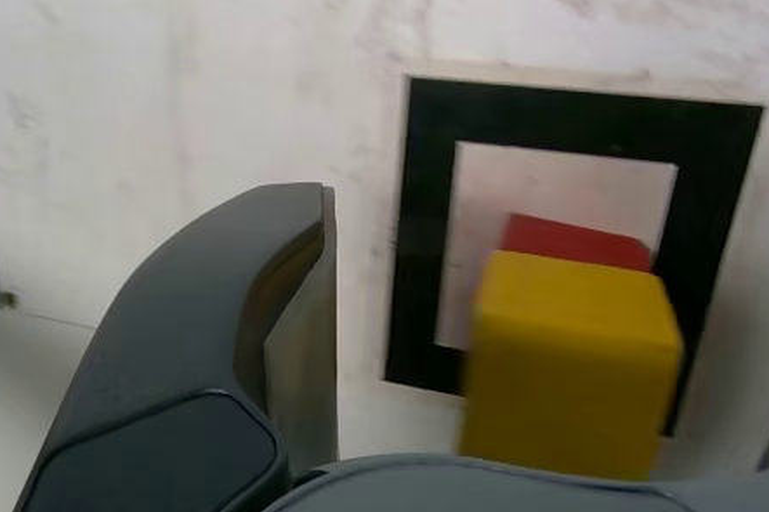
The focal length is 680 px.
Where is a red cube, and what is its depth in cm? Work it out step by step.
Location: (577, 240)
Opposite edges: (504, 231), (650, 253)
Size in the image = sqrt((650 - 504)^2 + (253 - 231)^2) = 148 px
Real size: about 4.2 cm
Depth = focal length * real size / size in the image = 680 * 4.2 / 148 = 19.3 cm
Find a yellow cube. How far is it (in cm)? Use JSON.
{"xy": [568, 363], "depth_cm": 13.7}
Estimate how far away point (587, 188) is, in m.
0.198
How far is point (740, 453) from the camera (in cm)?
21.2
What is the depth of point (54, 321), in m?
0.286
